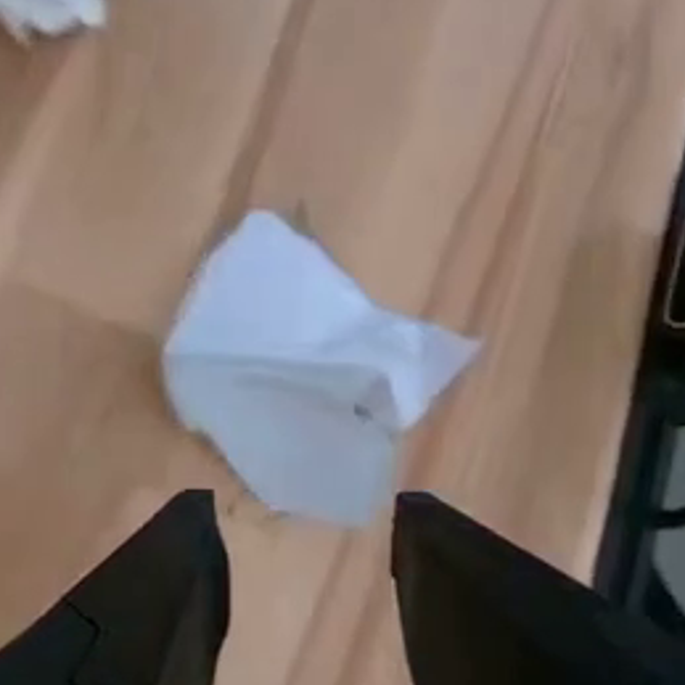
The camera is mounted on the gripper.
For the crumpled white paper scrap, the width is 0.07 m.
